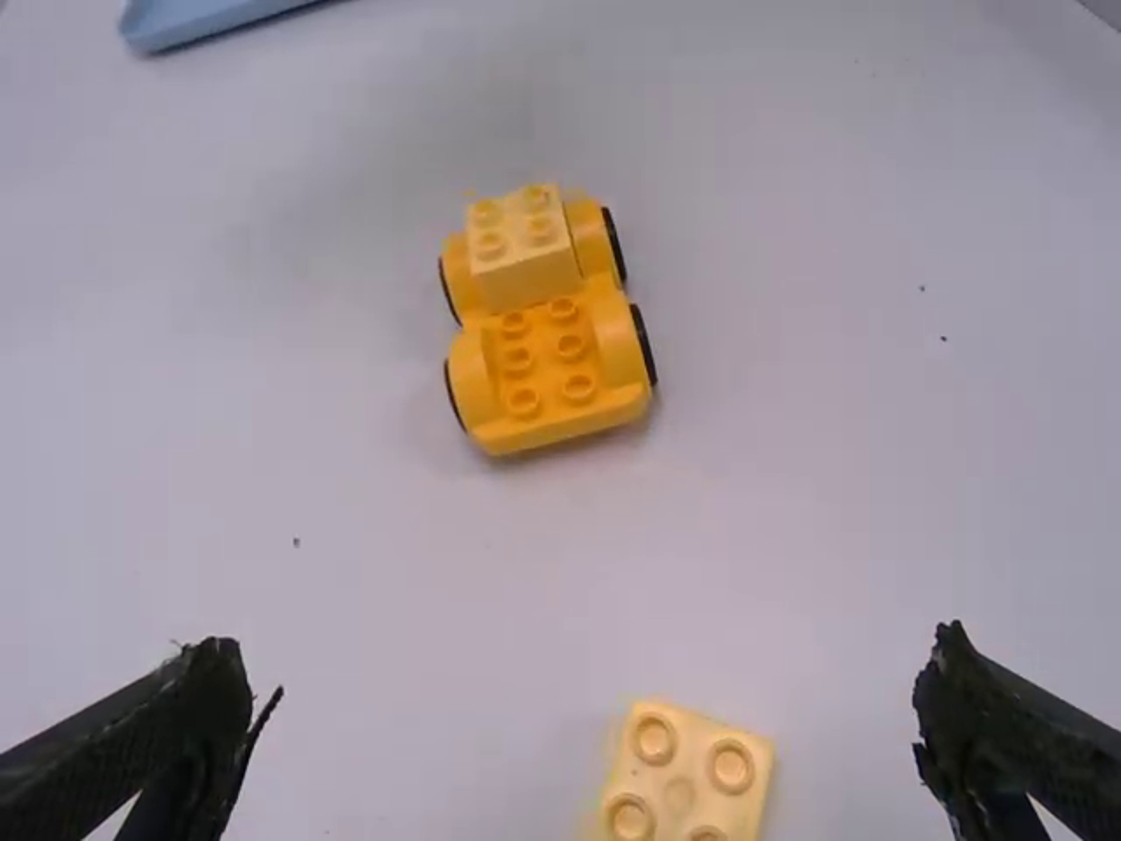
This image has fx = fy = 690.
- camera to the studded yellow block seen at 690,778 distance pls
- about 13.4 centimeters
- camera to the pale yellow block seen at 519,240 distance pls
- about 20.6 centimeters
- Quick check: width of the pale yellow block seen at 519,240?
- about 3.1 centimeters
